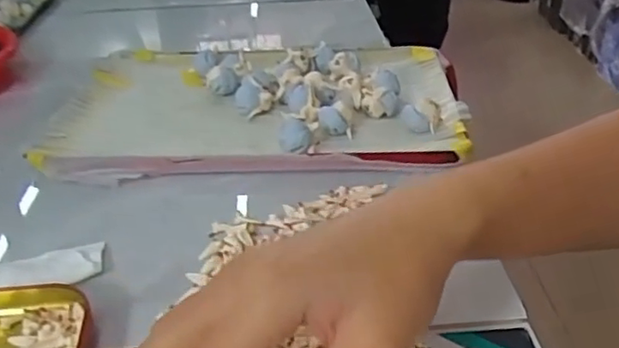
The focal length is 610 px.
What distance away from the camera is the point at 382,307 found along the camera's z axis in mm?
209

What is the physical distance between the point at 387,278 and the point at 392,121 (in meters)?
0.264

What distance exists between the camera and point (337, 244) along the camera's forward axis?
0.221m

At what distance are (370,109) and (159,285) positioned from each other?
0.222 m

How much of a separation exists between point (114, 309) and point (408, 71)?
335 mm

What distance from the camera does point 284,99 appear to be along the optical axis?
0.495m

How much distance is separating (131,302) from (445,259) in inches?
6.43

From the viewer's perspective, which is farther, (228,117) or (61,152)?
(228,117)

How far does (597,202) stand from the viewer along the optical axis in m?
0.285

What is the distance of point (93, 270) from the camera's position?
0.324 meters

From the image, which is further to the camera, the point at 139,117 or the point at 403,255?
the point at 139,117

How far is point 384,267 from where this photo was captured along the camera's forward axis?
0.219 metres

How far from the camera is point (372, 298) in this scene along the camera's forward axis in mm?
208

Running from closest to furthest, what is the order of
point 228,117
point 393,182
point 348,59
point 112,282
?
point 112,282
point 393,182
point 228,117
point 348,59

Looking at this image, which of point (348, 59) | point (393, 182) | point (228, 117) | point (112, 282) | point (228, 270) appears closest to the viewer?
point (228, 270)

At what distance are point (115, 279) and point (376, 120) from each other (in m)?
0.232

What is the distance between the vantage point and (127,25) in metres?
0.980

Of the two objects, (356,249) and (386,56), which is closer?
(356,249)

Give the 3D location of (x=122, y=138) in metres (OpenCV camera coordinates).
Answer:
(-0.139, -0.026, 0.455)

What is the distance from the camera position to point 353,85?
478mm

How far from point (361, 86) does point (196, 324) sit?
0.994ft

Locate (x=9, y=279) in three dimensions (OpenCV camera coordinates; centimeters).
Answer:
(-15.6, 5.5, 31.9)

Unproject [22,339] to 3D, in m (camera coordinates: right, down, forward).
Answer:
(-0.134, 0.078, 0.287)
